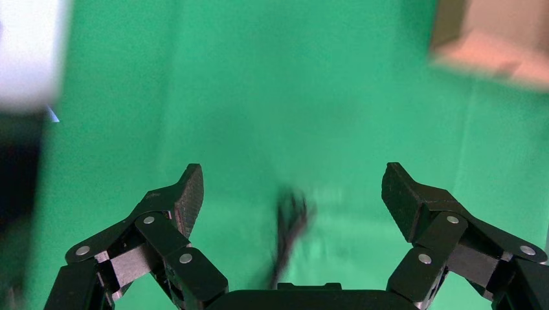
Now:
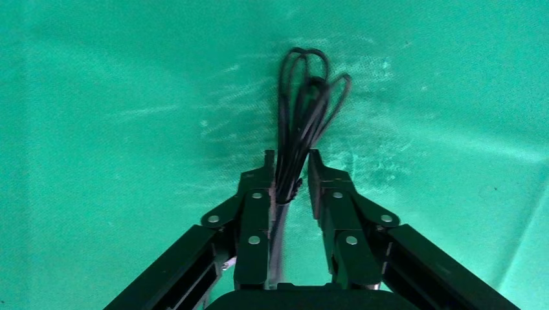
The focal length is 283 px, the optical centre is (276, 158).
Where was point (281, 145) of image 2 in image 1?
[283, 238]
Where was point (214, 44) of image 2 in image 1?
[244, 187]
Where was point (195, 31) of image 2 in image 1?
[235, 181]
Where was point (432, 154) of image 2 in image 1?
[371, 235]
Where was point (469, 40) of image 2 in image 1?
[380, 172]
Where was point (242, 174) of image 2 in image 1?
[267, 261]
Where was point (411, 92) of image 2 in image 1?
[353, 201]
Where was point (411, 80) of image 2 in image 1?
[352, 195]
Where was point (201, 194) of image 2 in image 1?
[237, 270]
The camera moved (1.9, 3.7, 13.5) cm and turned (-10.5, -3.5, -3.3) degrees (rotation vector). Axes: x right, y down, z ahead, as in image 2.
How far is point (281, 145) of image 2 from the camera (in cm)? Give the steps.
In image 1: (283, 238)
Lens distortion: small
With the camera's turn undone = (283, 238) rotated by (10.5, 3.5, 3.3) degrees = (297, 185)
Shift in y = 185 - 145 = 40 px
Pixels from centre = 185 - 158 = 27 px
Depth = (focal length * move down - pixels from centre * move ahead) / shift = (283 * 3.7 - 27 * 13.5) / 40 = (1047.1 - 364.5) / 40 = 682.6 / 40 = 17.1 cm
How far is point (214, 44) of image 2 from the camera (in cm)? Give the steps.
In image 1: (244, 187)
Lens distortion: small
With the camera's turn undone = (244, 187) rotated by (10.5, 3.5, 3.3) degrees = (261, 134)
Shift in y = 134 - 44 = 90 px
Pixels from centre = 134 - 158 = -24 px
Depth = (focal length * move down - pixels from centre * move ahead) / shift = (283 * 3.7 - (-24) * 13.5) / 90 = (1047.1 - (-324)) / 90 = 1371.1 / 90 = 15.2 cm
